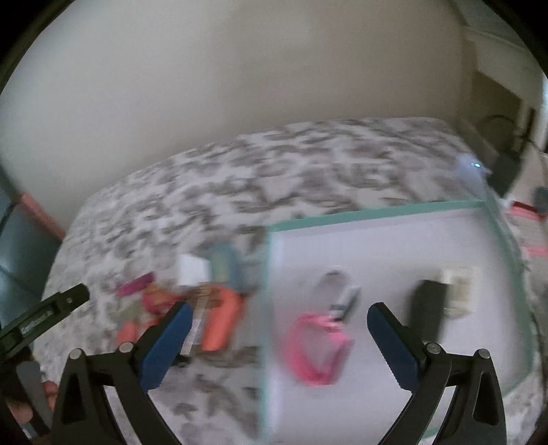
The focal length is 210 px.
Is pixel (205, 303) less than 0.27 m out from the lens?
Yes.
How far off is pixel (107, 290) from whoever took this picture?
That's 290 mm.
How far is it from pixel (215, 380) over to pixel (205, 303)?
I get 85 mm.
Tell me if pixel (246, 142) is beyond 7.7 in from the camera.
Yes.
